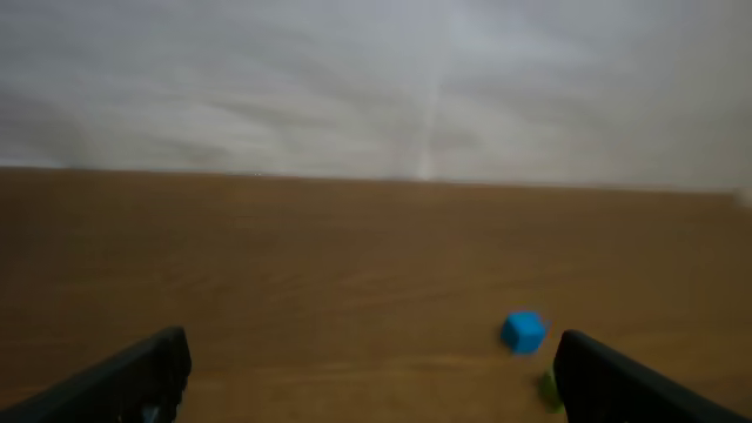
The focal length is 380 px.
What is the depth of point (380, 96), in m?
0.605
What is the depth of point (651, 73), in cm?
67.6
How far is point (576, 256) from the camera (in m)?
0.522
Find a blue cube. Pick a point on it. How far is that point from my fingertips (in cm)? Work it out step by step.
Where the fingertips would meet: at (368, 353), depth ≈ 9.6 cm
Blue cube: at (523, 329), depth ≈ 34.0 cm
Ahead = object depth − fingertip depth = 34.0 − 9.6 = 24.4 cm
Right of the fingertips ≈ 14.0 cm
Down from the fingertips ≈ 6.9 cm
Straight-line distance = √(ahead² + right² + down²) = √(24.4² + 14.0² + 6.9²) = 29.0 cm
